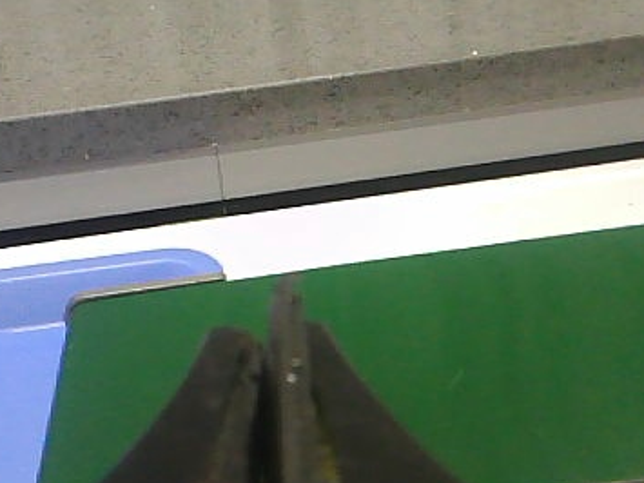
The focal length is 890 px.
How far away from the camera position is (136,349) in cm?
40.2

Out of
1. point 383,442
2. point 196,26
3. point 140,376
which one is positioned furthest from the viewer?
point 196,26

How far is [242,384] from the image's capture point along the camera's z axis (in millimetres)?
100

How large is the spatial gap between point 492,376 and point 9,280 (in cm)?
29.3

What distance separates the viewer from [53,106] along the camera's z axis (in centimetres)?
56.7

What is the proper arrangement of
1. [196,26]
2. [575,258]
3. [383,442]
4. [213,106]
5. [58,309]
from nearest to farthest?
1. [383,442]
2. [575,258]
3. [58,309]
4. [213,106]
5. [196,26]

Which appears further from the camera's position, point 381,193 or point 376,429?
point 381,193

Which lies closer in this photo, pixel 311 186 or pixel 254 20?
pixel 311 186

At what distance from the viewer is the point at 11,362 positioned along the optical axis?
0.50 m

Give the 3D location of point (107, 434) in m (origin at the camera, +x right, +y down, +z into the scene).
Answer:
(-0.087, 0.078, 0.362)

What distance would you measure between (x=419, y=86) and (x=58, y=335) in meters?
0.28

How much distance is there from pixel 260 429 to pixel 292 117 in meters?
0.50

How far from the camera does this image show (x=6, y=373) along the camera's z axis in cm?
49.2

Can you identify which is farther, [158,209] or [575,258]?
[158,209]

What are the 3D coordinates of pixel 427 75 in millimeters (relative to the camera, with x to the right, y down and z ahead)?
(69, -109, 584)

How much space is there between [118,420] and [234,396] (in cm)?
28.8

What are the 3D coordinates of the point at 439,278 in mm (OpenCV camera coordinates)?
(55, 17, 425)

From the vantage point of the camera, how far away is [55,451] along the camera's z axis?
0.36 m

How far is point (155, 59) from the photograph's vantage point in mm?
624

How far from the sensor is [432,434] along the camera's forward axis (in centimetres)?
34.7

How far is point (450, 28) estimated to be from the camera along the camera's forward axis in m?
0.63

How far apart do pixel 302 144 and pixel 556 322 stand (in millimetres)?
257

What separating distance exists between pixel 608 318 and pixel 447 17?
326 mm
